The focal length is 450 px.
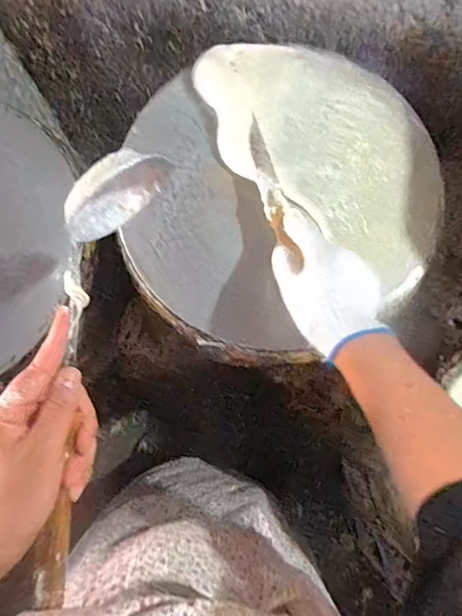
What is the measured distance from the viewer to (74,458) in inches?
12.99

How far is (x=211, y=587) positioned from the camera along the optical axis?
406 millimetres

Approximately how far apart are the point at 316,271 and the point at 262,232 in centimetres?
12.7

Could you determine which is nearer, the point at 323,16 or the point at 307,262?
the point at 307,262

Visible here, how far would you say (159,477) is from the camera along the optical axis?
32.06 inches

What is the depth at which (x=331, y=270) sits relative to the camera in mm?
430

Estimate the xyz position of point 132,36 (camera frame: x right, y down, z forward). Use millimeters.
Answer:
(-156, -430, 714)

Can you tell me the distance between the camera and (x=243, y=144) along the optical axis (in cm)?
52.9

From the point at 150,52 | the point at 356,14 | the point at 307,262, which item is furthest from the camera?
the point at 150,52

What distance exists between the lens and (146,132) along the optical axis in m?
0.569

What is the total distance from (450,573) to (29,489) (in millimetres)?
274

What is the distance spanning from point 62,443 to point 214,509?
1.301ft

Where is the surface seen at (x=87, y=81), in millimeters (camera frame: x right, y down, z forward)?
(-268, -421, 842)

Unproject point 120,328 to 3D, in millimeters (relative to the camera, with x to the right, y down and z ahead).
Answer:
(-207, 38, 843)

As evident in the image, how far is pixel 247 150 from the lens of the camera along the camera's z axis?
527 millimetres

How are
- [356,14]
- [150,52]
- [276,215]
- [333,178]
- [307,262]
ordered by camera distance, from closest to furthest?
[307,262] → [276,215] → [333,178] → [356,14] → [150,52]

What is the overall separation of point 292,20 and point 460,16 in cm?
22.4

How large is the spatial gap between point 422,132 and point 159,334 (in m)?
0.573

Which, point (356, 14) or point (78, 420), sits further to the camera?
point (356, 14)

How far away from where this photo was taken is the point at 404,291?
0.525m

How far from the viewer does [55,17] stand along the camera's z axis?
694 millimetres

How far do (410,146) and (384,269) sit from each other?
0.530 ft

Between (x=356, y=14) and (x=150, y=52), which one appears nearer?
(x=356, y=14)
